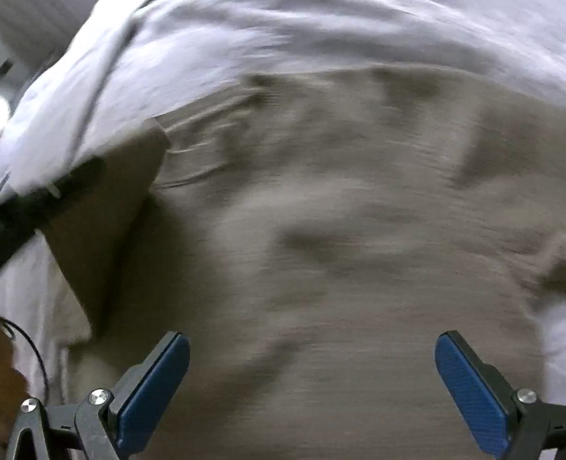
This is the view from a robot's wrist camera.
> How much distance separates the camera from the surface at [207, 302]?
The camera is 181 mm from the surface at [207, 302].
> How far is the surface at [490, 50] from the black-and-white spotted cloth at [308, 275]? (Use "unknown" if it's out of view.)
unknown
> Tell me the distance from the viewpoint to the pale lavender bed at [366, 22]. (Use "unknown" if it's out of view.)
197 mm, roughly.
